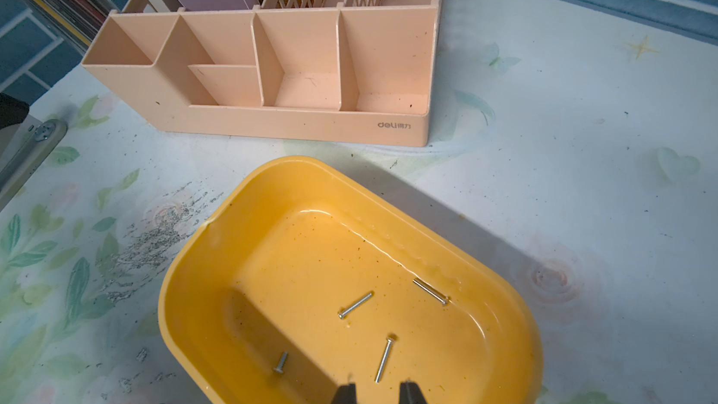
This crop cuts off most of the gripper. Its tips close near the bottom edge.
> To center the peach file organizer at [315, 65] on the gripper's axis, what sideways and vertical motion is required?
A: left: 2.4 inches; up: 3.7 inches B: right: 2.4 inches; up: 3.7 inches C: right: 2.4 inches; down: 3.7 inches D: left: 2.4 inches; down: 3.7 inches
A
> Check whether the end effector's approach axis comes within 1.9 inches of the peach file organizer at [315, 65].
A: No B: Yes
A
